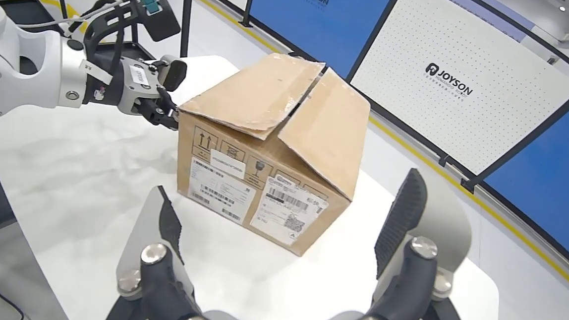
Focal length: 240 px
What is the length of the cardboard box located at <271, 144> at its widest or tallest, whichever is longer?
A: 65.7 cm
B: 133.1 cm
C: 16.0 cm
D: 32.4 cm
D

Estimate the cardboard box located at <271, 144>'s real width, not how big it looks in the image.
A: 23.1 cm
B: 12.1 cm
A

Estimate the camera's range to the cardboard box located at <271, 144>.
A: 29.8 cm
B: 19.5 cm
A

